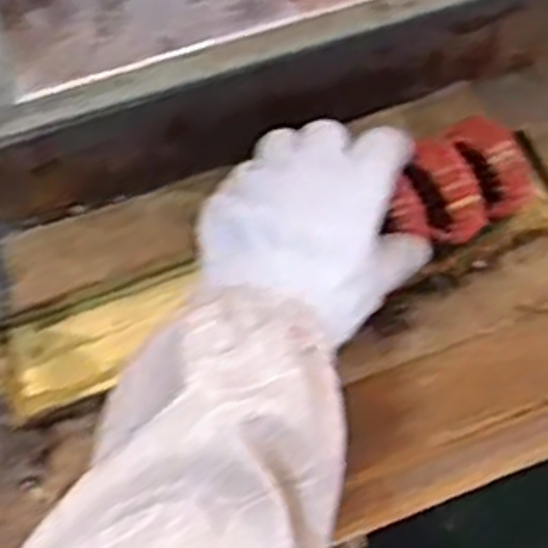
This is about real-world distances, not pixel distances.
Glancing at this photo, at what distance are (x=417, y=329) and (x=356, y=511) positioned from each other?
0.09 metres

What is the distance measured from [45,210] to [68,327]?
6.8 centimetres

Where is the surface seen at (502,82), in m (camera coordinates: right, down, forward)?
(0.135, -0.113, 0.608)

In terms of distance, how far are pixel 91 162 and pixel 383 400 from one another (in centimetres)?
19.3

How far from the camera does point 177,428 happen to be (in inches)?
13.83

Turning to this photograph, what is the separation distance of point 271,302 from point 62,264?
19.9 centimetres

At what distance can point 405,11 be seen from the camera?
0.53 meters

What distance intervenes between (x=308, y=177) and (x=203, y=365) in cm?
11.3

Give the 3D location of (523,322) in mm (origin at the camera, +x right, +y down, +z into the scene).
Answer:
(125, 24, 528)

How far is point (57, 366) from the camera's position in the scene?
21.08 inches

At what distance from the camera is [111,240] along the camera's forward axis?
1.860ft

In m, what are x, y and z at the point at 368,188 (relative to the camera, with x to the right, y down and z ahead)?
(0.041, -0.038, 0.457)

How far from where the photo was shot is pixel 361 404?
0.52 meters

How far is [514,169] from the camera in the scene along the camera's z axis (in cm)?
50.8

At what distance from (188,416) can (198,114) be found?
0.737ft

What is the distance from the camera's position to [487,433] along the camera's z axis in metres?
0.52

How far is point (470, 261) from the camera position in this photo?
540 mm

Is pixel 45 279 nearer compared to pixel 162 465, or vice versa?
pixel 162 465

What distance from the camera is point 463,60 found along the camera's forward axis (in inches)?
22.18
